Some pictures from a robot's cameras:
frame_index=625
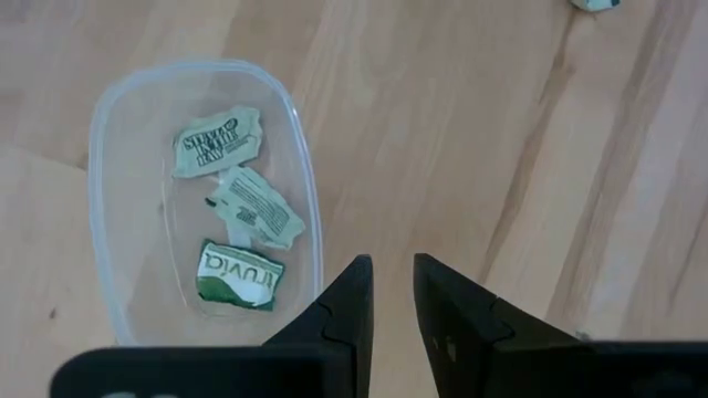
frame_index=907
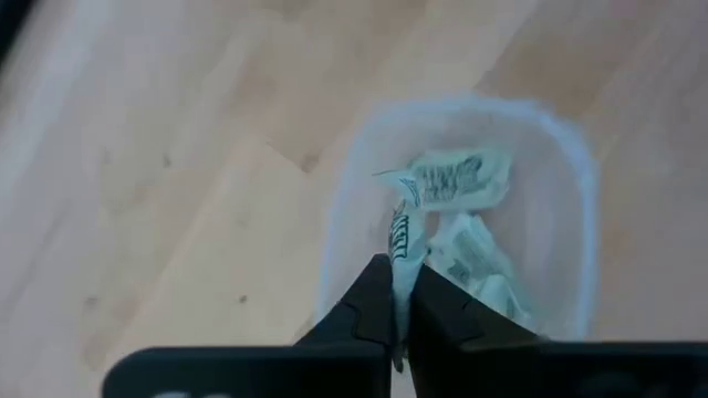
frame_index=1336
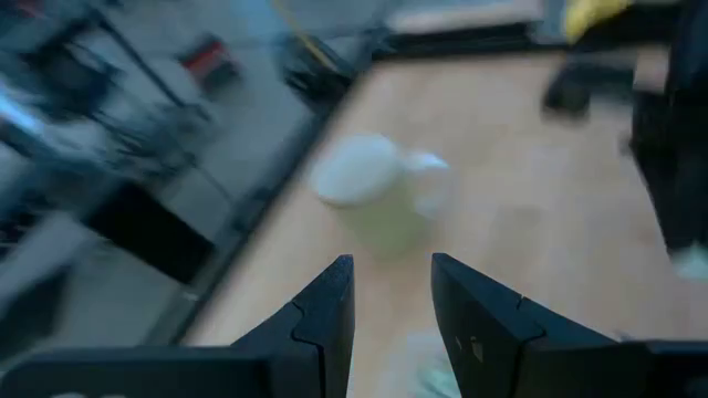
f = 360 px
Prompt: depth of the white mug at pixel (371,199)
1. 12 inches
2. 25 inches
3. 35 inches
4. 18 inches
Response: 1. 12 inches

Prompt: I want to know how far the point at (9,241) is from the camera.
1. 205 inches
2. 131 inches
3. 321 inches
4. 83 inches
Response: 4. 83 inches

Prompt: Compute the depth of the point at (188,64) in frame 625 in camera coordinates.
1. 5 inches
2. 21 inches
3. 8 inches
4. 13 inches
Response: 3. 8 inches

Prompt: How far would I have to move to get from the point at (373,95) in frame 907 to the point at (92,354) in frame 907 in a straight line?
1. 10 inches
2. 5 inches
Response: 1. 10 inches

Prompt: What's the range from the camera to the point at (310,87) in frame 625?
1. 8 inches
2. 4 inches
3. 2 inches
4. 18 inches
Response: 1. 8 inches

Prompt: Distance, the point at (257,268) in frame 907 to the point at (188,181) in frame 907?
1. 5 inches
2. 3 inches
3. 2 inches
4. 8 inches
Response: 2. 3 inches

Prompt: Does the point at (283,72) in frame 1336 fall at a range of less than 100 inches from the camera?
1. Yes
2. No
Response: 1. Yes

